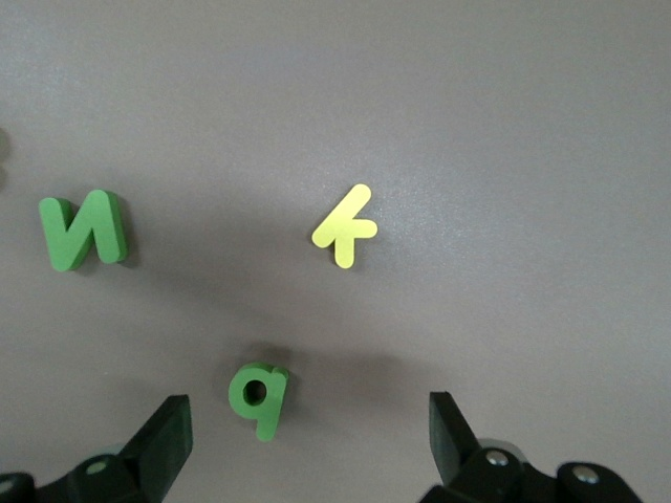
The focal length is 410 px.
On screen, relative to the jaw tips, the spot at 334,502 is lower.
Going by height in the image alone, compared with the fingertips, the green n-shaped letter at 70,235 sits higher.
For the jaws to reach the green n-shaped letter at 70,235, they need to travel 4.0in left, 2.6in up and 0.6in forward.
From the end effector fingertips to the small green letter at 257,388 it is 1.3in.
